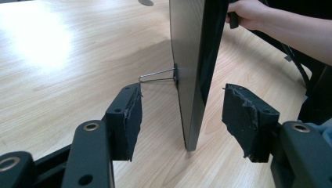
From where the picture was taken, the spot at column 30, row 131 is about 8.5in away.
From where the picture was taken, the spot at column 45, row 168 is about 2.4in away.
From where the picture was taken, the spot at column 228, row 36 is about 21.0in away.
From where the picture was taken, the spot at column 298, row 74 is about 19.6in away.
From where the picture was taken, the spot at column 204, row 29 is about 4.0in away.
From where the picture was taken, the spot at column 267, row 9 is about 16.4in away.
